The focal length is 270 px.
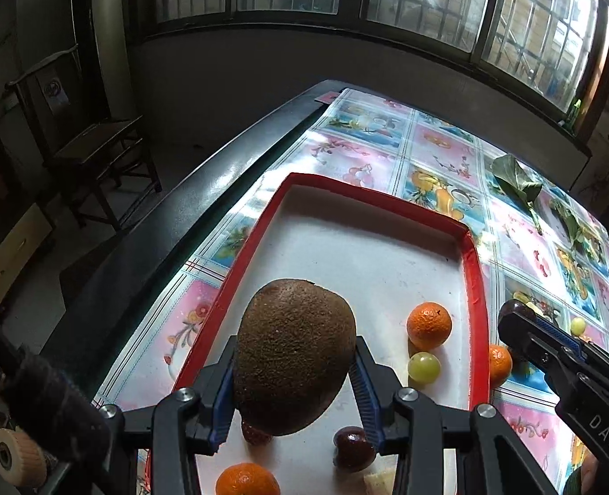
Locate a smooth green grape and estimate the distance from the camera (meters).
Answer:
(424, 367), 0.160 meters

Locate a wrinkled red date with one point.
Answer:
[255,433]

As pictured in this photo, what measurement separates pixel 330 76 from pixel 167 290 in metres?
1.223

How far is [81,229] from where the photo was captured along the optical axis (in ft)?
3.673

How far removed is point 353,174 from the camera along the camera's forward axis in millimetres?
327

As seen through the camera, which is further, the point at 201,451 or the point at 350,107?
the point at 350,107

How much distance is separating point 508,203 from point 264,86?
123.7 centimetres

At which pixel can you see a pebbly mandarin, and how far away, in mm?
(247, 489), 96 mm

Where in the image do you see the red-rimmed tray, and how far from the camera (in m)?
(475,282), 0.212 m

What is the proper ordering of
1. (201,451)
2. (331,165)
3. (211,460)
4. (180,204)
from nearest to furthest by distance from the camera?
(201,451)
(211,460)
(180,204)
(331,165)

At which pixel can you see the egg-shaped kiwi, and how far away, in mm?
(295, 355), 85 mm

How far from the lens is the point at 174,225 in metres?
0.239

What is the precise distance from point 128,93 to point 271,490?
6.180ft

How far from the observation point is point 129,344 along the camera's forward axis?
168 mm

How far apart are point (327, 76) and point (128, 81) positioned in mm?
1184

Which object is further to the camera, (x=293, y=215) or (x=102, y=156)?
(x=102, y=156)

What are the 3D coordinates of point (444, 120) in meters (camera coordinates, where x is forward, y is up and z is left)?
(0.475, 0.270, -0.292)

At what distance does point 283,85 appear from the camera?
1170 millimetres

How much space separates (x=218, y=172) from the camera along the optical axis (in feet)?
0.971

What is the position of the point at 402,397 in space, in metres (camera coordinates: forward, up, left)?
(0.072, -0.046, -0.031)

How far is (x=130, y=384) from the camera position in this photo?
0.488ft

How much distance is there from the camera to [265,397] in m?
0.081
